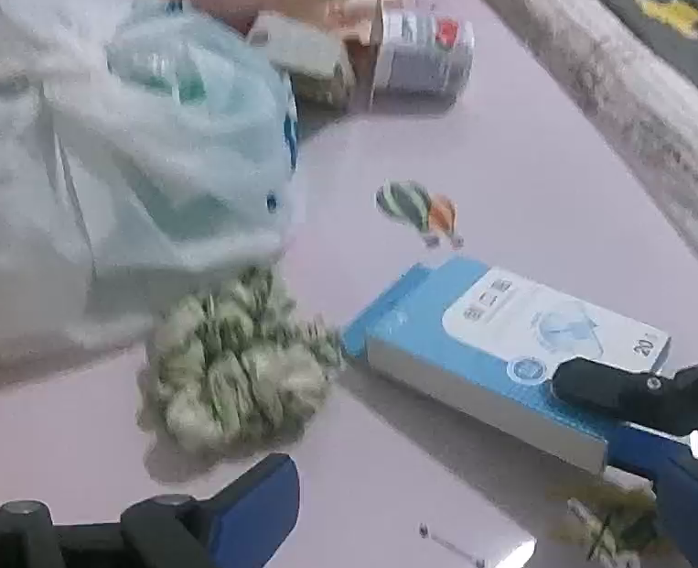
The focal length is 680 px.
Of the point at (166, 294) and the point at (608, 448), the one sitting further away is the point at (166, 294).
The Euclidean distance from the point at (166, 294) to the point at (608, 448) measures 19.7 centimetres.
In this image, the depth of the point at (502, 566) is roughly 24.8 centimetres.
